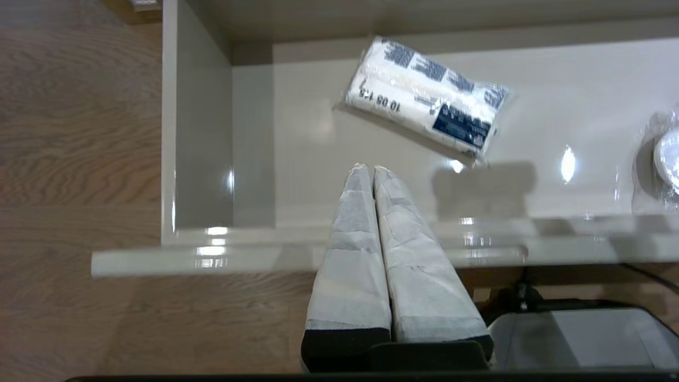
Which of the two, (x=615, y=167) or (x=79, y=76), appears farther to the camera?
(x=79, y=76)

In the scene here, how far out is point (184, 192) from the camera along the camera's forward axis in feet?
1.172

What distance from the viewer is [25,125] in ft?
3.274

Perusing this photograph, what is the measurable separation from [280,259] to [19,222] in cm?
111.7

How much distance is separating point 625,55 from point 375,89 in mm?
354

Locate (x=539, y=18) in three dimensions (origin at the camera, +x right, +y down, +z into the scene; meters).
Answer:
(0.269, -0.238, 0.455)

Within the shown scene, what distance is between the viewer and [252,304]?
2.893 ft

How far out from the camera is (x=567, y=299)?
1.985 ft

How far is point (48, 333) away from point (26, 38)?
85.8 centimetres

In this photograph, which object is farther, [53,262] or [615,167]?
[53,262]

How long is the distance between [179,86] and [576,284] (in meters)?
0.920

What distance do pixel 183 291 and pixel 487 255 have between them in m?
0.856

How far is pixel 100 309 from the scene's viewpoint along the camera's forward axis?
0.925 meters

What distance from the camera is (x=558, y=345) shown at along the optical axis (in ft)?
1.863

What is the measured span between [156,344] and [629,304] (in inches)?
40.87

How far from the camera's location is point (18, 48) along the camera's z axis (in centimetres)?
102.5

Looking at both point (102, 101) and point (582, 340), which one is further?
point (102, 101)

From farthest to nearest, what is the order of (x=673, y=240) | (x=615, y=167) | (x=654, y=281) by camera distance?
(x=654, y=281) → (x=615, y=167) → (x=673, y=240)

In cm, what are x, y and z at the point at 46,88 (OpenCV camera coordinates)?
(-85.0, -31.6, 100.4)

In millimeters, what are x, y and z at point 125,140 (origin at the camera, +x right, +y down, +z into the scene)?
(-598, -158, 967)

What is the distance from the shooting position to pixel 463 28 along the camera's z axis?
0.477 metres

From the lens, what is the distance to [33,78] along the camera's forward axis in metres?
1.011

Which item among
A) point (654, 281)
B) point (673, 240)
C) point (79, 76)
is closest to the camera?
point (673, 240)
